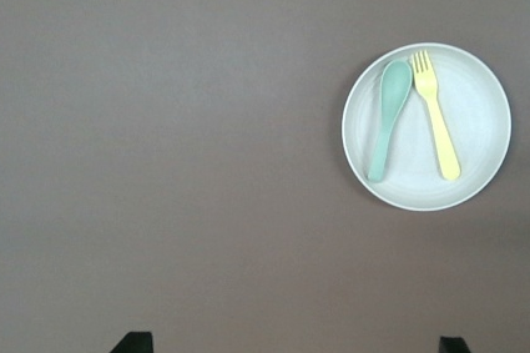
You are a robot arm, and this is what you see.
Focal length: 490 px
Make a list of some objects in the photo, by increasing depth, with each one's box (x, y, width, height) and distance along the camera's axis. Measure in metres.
- teal spoon: [368, 60, 45, 122], 0.573 m
- yellow fork: [412, 50, 49, 131], 0.579 m
- white plate: [342, 44, 169, 167], 0.586 m

